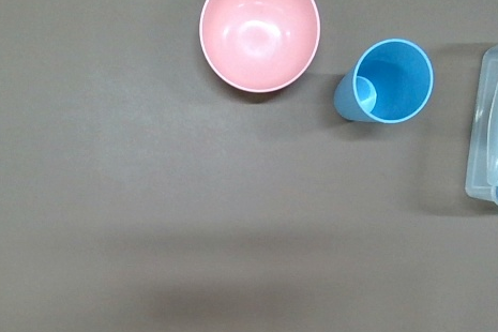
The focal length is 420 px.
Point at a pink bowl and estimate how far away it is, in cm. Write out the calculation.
Pixel: (260, 26)
Edges: (199, 31), (319, 31)
Span in the image = 319 - 199 = 120 px
Real span ≈ 13.8 cm
Distance = focal length · real span / span in the image = 420 · 13.8 / 120 = 48.3 cm
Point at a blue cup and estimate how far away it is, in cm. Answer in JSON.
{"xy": [387, 88], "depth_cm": 49.8}
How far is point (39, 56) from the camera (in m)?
0.512
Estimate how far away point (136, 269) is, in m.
0.554
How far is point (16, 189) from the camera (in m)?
0.535
